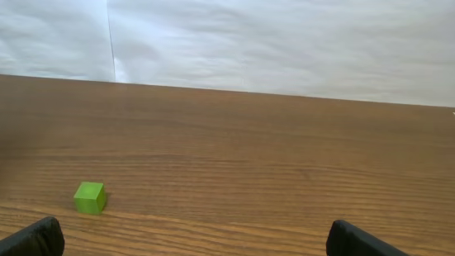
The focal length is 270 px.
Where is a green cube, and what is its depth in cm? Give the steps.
Position in the image: (89, 196)
Opposite edges: (88, 213), (91, 183)
Apparent size = √((91 - 88)² + (213 - 183)²) = 30 px
True size ≈ 3.6 cm
Depth = focal length × true size / apparent size = 270 × 3.6 / 30 = 32.4 cm
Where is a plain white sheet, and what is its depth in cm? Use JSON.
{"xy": [21, 37], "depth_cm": 60.7}
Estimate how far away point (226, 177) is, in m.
0.390
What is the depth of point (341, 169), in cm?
41.5
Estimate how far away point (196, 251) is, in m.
0.286
